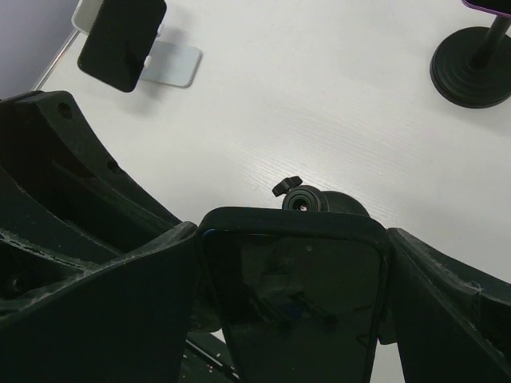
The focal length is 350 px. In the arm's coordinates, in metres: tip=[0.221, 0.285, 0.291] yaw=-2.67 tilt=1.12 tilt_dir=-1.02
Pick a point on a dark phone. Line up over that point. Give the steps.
Dark phone: pixel (123, 33)
Going straight down, the gripper lands at: (292, 232)
Error right in the image ≈ -0.263 m
Error up in the image ≈ 0.288 m
Image right, in the arm's axes = (cos(yaw), sin(yaw)) = (cos(-2.67), sin(-2.67)) = (-0.891, -0.454)
Image up, in the arm's axes = (-sin(yaw), cos(yaw)) = (0.454, -0.891)
Move = error right * image right + error up * image up = -0.263 * (-0.891, -0.454) + 0.288 * (0.454, -0.891) = (0.365, -0.137) m
Goal = tip + move = (0.221, 0.285) + (0.365, -0.137) = (0.586, 0.148) m
Distance to move = sqrt(0.365^2 + (-0.137)^2) = 0.390 m
Lined up before the move (within 0.02 m)? 0.390 >= 0.02, so no
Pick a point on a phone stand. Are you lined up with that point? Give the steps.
Phone stand: pixel (478, 59)
Going straight down, the gripper lands at: (292, 232)
Error right in the image ≈ 0.186 m
Error up in the image ≈ 0.240 m
Image right, in the arm's axes = (cos(yaw), sin(yaw)) = (cos(-2.67), sin(-2.67)) = (-0.891, -0.454)
Image up, in the arm's axes = (-sin(yaw), cos(yaw)) = (0.454, -0.891)
Move = error right * image right + error up * image up = 0.186 * (-0.891, -0.454) + 0.240 * (0.454, -0.891) = (-0.057, -0.298) m
Goal = tip + move = (0.221, 0.285) + (-0.057, -0.298) = (0.164, -0.013) m
Distance to move = sqrt((-0.057)^2 + (-0.298)^2) = 0.303 m
Lined up (within 0.02 m)? 0.303 >= 0.02, so no
